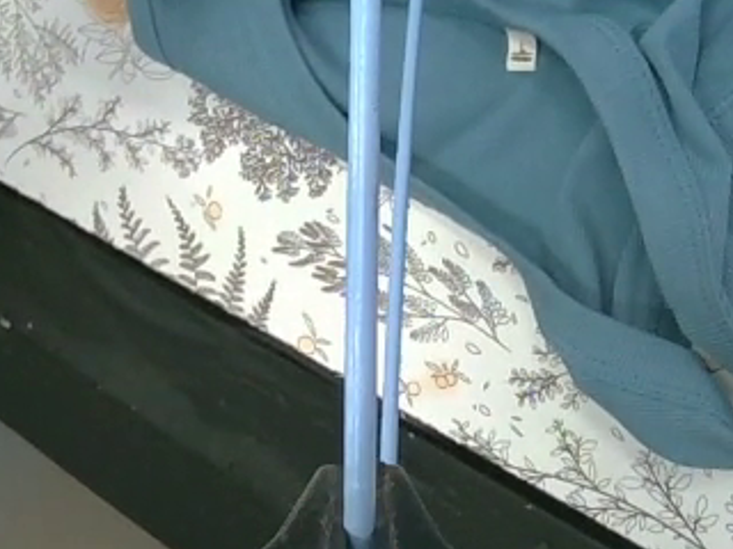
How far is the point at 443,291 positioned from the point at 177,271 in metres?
0.134

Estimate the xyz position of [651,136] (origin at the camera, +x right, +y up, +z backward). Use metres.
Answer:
(0.084, 0.040, -0.269)

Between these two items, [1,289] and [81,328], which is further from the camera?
[1,289]

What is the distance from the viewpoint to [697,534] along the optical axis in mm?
295

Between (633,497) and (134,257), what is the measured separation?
0.815 ft

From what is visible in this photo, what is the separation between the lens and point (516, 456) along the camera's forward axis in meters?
0.328

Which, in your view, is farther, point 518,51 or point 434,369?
point 434,369

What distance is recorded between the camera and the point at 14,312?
47.3 centimetres

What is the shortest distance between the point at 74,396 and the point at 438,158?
0.774 ft

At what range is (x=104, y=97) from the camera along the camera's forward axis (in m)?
0.424

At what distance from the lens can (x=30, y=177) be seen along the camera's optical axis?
1.495ft

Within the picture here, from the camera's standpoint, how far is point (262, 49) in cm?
35.1

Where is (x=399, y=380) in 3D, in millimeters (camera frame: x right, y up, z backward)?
(13, -42, -350)

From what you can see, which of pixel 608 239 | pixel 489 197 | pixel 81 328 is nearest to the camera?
pixel 608 239

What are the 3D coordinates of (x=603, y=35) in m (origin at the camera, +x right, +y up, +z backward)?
(0.071, 0.071, -0.275)

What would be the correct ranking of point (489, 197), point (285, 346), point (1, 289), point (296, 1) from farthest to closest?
1. point (1, 289)
2. point (285, 346)
3. point (296, 1)
4. point (489, 197)

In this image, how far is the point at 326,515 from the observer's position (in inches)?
4.39

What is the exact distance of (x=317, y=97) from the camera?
1.121ft

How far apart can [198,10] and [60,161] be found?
0.126 meters

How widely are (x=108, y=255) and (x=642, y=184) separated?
0.863ft

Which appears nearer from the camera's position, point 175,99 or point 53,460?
point 175,99

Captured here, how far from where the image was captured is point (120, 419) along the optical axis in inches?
17.21

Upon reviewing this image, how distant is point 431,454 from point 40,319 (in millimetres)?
229
